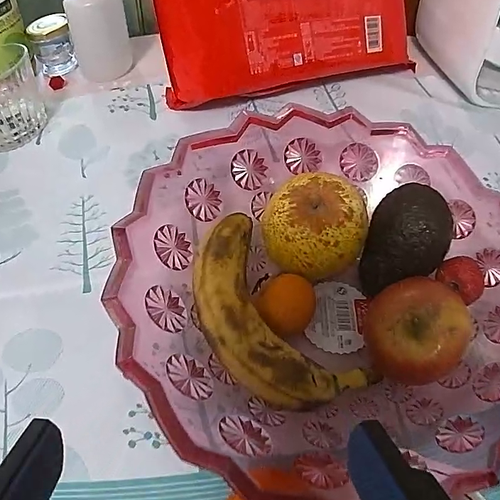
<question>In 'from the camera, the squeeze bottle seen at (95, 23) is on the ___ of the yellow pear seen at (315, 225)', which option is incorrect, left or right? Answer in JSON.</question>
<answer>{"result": "right"}</answer>
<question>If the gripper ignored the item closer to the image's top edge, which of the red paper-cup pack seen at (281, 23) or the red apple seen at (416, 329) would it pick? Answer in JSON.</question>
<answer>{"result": "the red apple"}</answer>
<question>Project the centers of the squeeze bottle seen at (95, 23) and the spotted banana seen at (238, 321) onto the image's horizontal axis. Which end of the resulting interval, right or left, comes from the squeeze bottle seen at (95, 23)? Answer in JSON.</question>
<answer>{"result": "left"}</answer>
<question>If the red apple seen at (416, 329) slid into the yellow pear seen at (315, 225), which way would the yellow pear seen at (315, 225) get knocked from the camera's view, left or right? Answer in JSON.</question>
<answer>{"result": "left"}</answer>
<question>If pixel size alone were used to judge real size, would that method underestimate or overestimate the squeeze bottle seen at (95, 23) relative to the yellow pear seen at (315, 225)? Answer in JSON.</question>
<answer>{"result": "underestimate"}</answer>
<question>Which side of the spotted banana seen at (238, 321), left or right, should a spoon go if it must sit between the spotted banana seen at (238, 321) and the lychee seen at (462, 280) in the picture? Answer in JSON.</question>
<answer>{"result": "right"}</answer>
